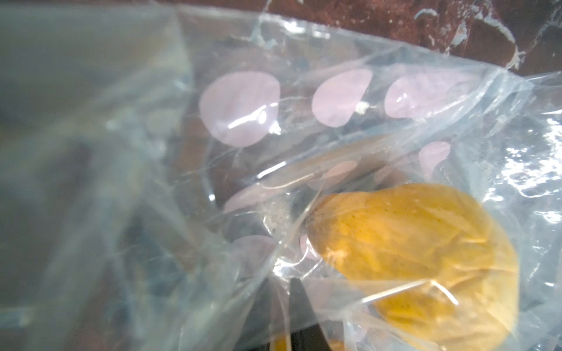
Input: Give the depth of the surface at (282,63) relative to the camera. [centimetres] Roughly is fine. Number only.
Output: 8
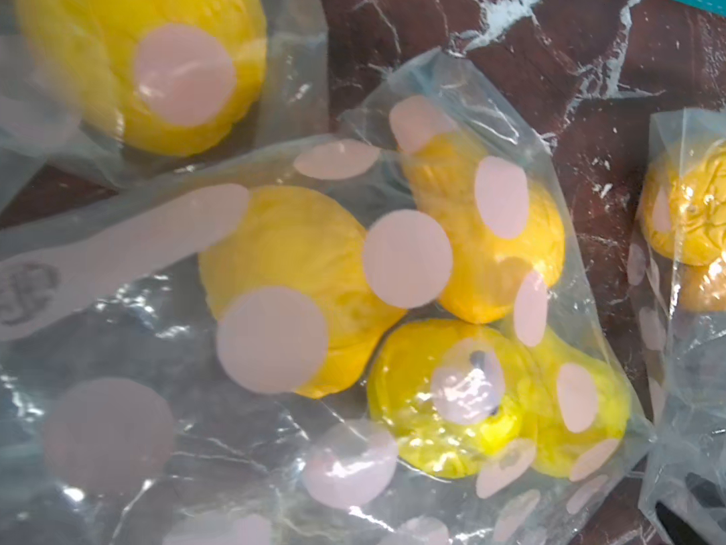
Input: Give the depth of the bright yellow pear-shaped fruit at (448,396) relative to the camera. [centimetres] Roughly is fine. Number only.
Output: 13
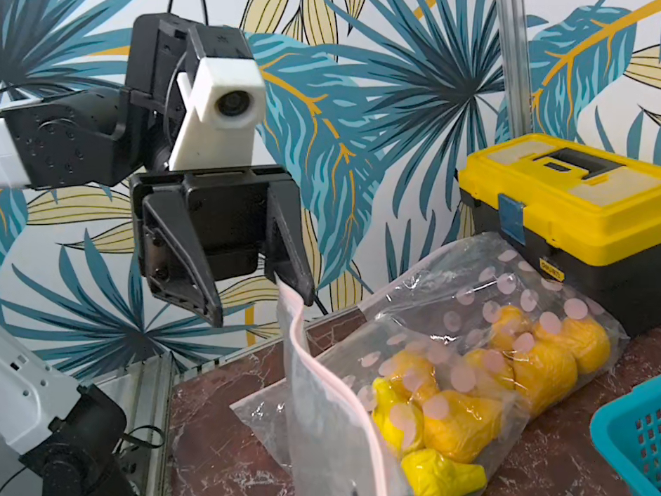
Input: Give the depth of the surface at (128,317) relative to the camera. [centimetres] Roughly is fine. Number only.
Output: 84
